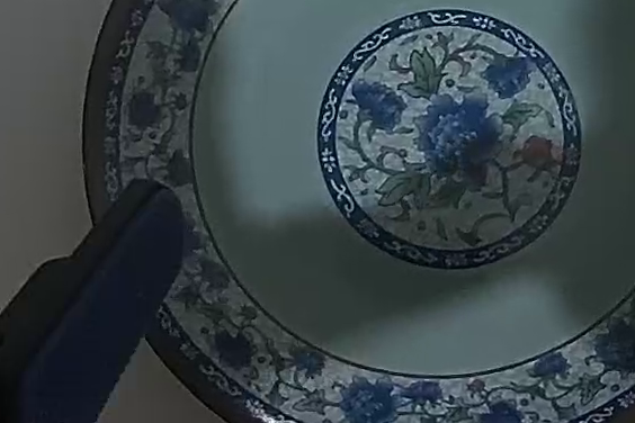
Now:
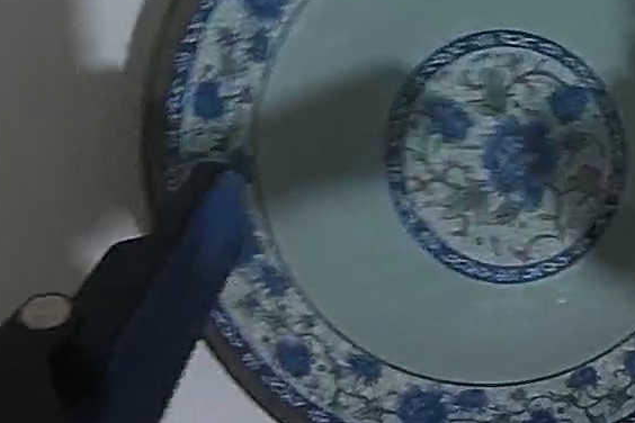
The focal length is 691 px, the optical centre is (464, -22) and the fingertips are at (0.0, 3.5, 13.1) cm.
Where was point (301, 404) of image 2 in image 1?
[238, 393]
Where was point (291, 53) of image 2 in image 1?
[219, 59]
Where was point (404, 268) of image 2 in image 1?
[345, 257]
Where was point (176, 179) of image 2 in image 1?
[115, 184]
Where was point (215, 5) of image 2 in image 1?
[144, 21]
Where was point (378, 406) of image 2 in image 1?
[321, 398]
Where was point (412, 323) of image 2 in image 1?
[356, 313]
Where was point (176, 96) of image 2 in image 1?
[112, 106]
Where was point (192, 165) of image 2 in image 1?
[129, 174]
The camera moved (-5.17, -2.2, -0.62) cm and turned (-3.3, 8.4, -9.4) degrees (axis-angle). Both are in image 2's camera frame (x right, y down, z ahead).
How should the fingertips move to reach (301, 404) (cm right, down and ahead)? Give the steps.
Same point in image 1: (238, 393)
Lens distortion: too large to triangulate
Depth ~ 14.3 cm
Right of the camera ~ -4.0 cm
Down from the camera ~ 10.5 cm
Offset = (right, down, depth) - fingertips = (-4.0, 10.5, 14.3) - (0.0, 3.5, 13.1) = (-4.0, 7.0, 1.2) cm
Would closing now pinch that exact spot? no
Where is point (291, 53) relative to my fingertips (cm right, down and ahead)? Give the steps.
Same point in image 1: (219, 59)
Lens distortion: significant, but it mostly cancels in the depth
With the camera's turn undone = (219, 59) rotated by (3.3, -8.4, 9.4) degrees = (92, -29)
Parallax in x = 92 - 291 = -199 px
Pixels from centre = 92 - 464 = -372 px
Depth = (focal length * move right - pixels from centre * move ahead) / parallax = (691 * (-5.17) - (-372) * (-0.62)) / (-199) = (-3572.47 - 230.64) / (-199) = -3803.11 / (-199) = 19.1 cm
Right of the camera = (x - centre x) * depth / focal length = (291 - 464) * 19.1 / 691 = -4.8 cm
Down from the camera = (y - centre y) * depth / focal length = (53 - (-22)) * 19.1 / 691 = 2.1 cm
Offset = (right, down, depth) - fingertips = (-4.8, 2.1, 19.1) - (0.0, 3.5, 13.1) = (-4.8, -1.4, 6.0) cm
Would closing now pinch that exact spot? no
